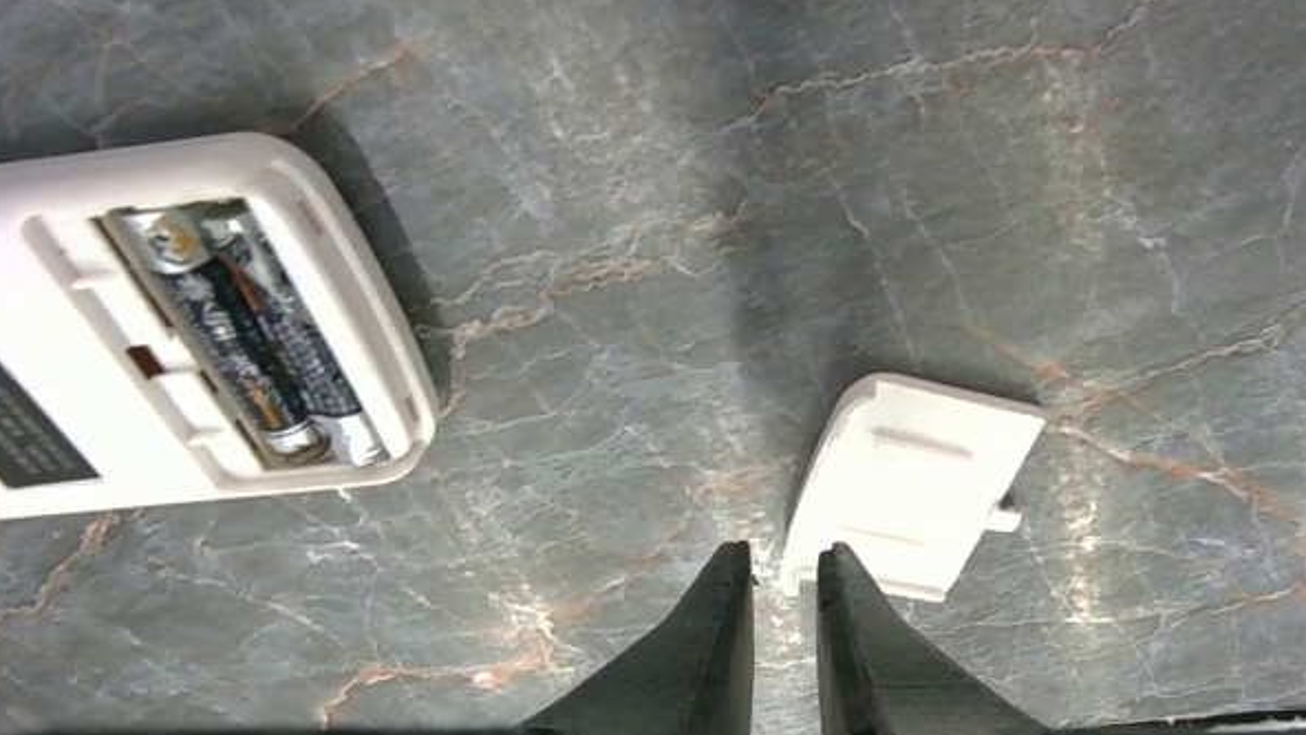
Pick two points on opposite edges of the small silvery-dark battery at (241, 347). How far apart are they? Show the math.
Actual size ≈ 4.2 cm
Edge pixels: (141, 212), (321, 455)
Size in the image = sqrt((321 - 141)^2 + (455 - 212)^2) = 302 px
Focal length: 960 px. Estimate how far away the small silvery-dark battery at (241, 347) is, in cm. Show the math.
Distance from the camera = focal length * actual size / size in the image = 960 * 4.2 / 302 = 13.4 cm
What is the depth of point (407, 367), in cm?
14.1
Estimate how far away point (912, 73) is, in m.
0.121
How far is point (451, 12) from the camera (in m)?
0.117
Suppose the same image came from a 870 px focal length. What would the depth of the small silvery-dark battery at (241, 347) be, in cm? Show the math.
Distance from the camera = focal length * actual size / size in the image = 870 * 4.2 / 302 = 12.1 cm
